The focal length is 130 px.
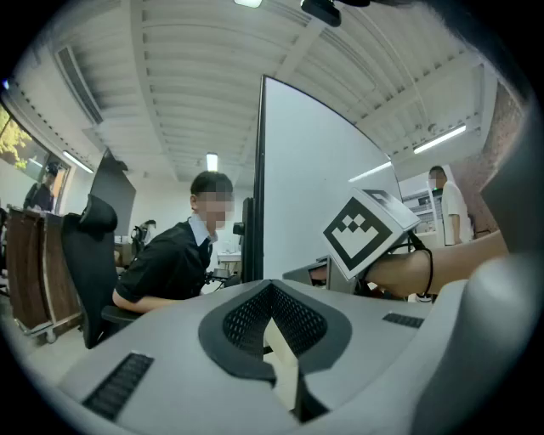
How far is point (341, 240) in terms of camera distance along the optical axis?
4.65 inches

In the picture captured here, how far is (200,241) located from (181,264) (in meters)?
0.142

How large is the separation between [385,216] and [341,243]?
4.8 cm

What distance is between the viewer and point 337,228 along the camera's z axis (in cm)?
12.5

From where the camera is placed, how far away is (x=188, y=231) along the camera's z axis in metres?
0.511

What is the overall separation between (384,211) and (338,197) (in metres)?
0.362

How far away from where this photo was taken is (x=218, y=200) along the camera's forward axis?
20.73 inches

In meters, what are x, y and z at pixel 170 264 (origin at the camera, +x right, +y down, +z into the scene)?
(-0.352, 0.165, 0.359)

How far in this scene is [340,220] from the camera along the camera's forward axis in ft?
0.407

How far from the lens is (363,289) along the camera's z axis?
0.361ft

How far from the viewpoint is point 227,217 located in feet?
1.890

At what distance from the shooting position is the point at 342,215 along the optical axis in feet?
0.402

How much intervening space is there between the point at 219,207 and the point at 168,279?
13.64 inches

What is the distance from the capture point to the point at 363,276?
109 millimetres

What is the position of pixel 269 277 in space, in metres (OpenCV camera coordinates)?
(-0.008, 0.135, 0.270)

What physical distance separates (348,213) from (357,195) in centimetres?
2.0

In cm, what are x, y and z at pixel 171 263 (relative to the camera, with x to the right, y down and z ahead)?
(-35.1, 16.3, 36.3)
